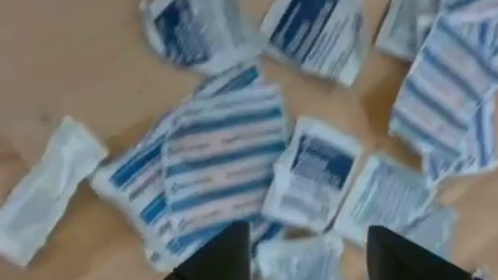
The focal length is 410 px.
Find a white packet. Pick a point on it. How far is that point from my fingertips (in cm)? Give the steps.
Where the fingertips would meet: at (314, 242), depth ≈ 11.0 cm
White packet: at (18, 227), depth ≈ 15.8 cm
Forward = object depth − fingertip depth = 15.8 − 11.0 = 4.8 cm
Right of the fingertips ≈ -11.1 cm
Down from the fingertips ≈ 0.3 cm
Distance = √(forward² + right² + down²) = √(4.8² + (-11.1)² + 0.3²) = 12.1 cm
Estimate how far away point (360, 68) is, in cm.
20.2
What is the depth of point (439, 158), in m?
0.220
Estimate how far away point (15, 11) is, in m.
0.145
